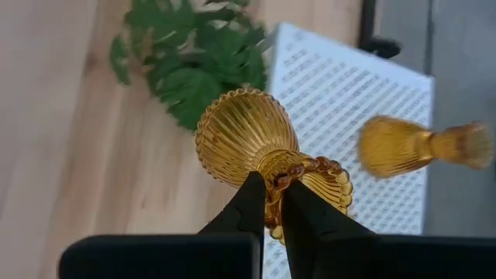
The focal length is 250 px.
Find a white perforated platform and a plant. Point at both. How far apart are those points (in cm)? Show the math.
White perforated platform: pixel (336, 86), depth: about 25.7 cm
Plant: pixel (194, 46), depth: about 23.4 cm
Difference across the image: about 14.4 cm
Depth difference = 25.7 - 23.4 = 2.3 cm
Total distance = sqrt(difference across the image^2 + depth difference^2) = sqrt(14.4^2 + 2.3^2) = 14.6 cm
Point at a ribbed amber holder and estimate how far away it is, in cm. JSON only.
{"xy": [400, 146], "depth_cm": 23.7}
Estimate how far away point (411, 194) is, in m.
0.291
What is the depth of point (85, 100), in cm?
29.5
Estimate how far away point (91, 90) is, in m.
0.298
